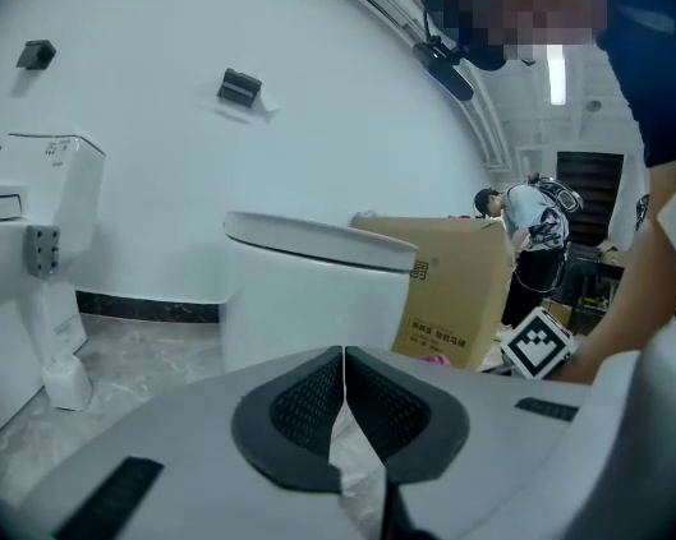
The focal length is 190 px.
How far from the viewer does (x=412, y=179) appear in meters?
1.450

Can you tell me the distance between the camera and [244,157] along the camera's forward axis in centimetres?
72.0

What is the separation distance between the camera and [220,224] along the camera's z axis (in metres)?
0.734

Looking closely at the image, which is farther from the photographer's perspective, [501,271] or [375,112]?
[375,112]

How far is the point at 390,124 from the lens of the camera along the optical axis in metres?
1.177

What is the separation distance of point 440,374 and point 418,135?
194.1 centimetres

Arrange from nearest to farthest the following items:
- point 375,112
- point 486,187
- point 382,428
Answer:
1. point 382,428
2. point 375,112
3. point 486,187

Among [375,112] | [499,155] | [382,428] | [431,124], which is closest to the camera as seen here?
[382,428]

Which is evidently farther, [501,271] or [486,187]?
[486,187]

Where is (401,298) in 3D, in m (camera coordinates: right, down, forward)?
(0.098, 0.044, 0.287)

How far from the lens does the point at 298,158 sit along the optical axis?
0.866 metres

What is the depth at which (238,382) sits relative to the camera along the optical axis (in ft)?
0.234

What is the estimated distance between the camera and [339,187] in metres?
1.046

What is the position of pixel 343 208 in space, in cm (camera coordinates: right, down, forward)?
(2.9, -36.2, 109.6)

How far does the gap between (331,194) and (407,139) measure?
929mm

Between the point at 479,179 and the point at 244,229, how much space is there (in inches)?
150.48

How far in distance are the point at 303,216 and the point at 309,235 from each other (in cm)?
79.5

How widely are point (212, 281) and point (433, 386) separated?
910 millimetres

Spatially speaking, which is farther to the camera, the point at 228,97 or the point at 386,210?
the point at 386,210

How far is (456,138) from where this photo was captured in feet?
6.214

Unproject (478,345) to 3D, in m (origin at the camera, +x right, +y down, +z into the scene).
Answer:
(0.544, 0.305, 0.630)

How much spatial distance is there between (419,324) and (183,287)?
1004 millimetres

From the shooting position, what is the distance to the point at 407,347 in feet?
2.629
